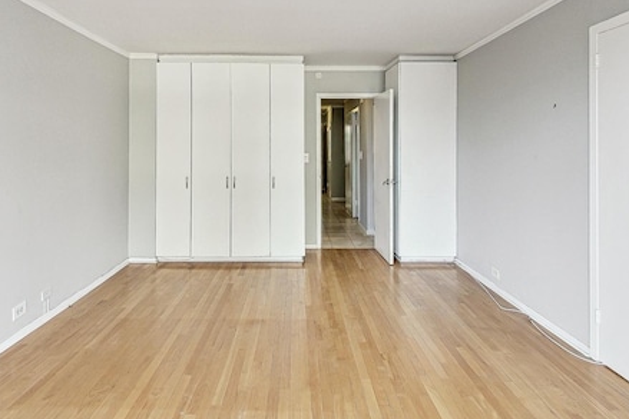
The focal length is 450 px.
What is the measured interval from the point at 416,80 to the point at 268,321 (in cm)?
331

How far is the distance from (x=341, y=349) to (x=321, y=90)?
376cm

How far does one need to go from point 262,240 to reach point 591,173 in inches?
136

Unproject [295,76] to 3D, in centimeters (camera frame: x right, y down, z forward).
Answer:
(-23, -158, 515)

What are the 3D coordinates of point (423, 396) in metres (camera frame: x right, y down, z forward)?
(0.59, 1.02, 2.55)

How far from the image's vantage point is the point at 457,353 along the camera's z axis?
309cm

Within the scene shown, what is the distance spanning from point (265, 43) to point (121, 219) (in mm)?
2543

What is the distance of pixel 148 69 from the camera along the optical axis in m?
5.06

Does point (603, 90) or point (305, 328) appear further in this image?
point (305, 328)

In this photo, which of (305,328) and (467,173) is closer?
(305,328)

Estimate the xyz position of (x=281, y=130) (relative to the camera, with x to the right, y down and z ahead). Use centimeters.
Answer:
(-40, -95, 523)

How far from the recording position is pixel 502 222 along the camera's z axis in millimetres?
4248

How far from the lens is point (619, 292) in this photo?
279 centimetres

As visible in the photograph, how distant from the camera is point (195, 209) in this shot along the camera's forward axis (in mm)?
5235

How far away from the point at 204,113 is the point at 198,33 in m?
1.16

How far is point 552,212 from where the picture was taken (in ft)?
11.3

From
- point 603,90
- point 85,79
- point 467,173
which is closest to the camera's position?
point 603,90

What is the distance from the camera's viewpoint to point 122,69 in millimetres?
4860

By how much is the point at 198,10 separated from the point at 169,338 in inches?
100

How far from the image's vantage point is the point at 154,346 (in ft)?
10.3

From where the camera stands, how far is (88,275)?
4225mm

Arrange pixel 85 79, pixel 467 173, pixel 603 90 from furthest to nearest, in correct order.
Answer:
1. pixel 467 173
2. pixel 85 79
3. pixel 603 90
